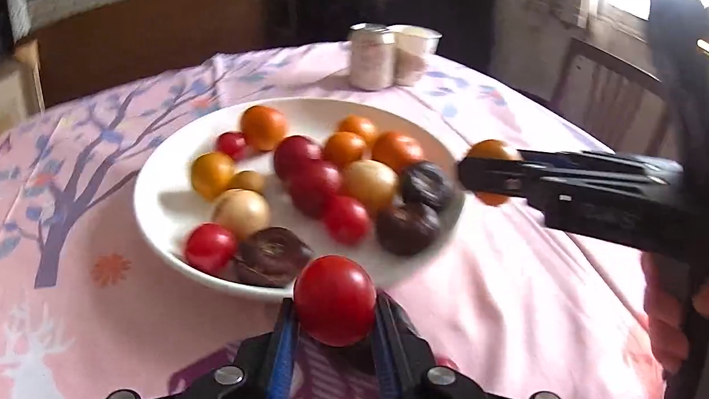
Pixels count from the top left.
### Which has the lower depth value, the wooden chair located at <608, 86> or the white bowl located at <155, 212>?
The white bowl.

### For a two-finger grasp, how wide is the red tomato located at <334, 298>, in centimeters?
3 centimeters.

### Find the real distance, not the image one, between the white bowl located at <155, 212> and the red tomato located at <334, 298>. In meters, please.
0.18 meters.

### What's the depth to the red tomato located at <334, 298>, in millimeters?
108 millimeters.

